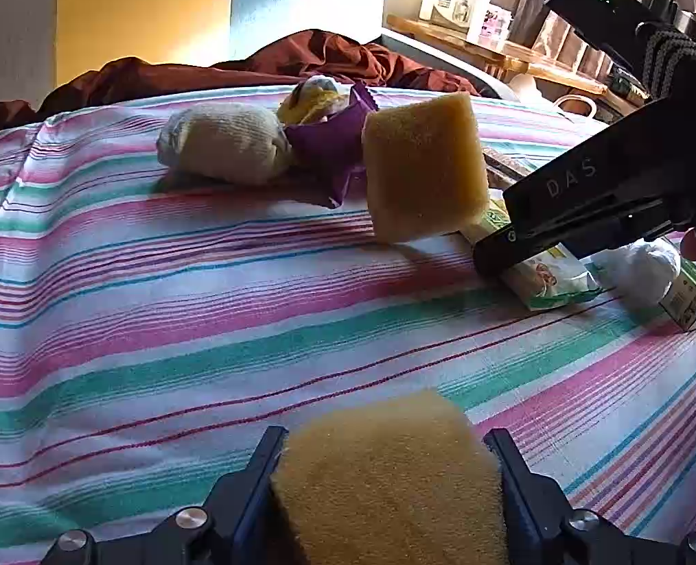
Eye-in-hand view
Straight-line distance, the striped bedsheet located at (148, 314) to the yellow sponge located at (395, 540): 12.5 cm.
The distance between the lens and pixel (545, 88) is 101.9 cm.
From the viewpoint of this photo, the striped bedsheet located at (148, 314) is 15.6 cm away.
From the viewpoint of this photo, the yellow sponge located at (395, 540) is 8.4 cm away.
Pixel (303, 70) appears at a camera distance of 52.2 cm.
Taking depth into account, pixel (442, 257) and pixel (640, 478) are 14.6 cm apart.
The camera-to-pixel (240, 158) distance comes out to 22.1 cm.
